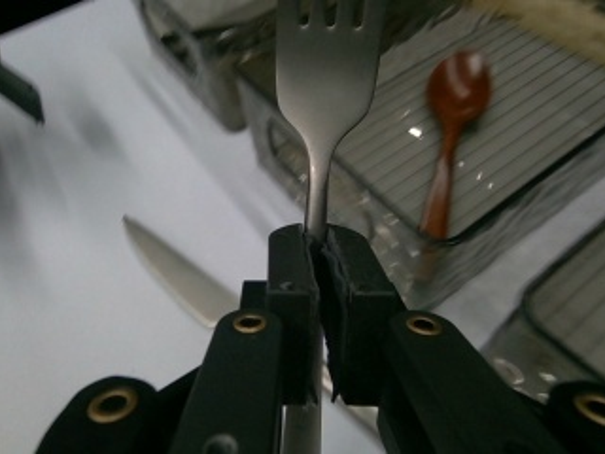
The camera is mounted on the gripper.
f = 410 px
Question: Is the metal fork at (x=328, y=70) more distant from the camera than 0.1 m? Reply YES or NO.
Answer: NO

Question: Is the spoon at (x=449, y=133) more distant from the camera than 0.2 m? Reply YES or NO.
Answer: YES

Question: Is pixel (x=59, y=199) more distant from the camera than 0.53 m? Reply YES or NO.
Answer: NO

Question: Is pixel (x=82, y=23) more distant from the camera than 0.2 m? Reply YES or NO.
Answer: YES

Question: Is pixel (x=258, y=192) more distant from the camera than 0.2 m? Reply YES or NO.
Answer: YES

Question: Is pixel (x=367, y=267) more distant from the camera than 0.05 m? Reply YES or NO.
Answer: YES

Question: Pixel (x=67, y=171) — depth? [meters]
Answer: 0.297 m

Question: how far away is pixel (x=573, y=362) from the camera in this shot
[meters]
Answer: 0.127 m

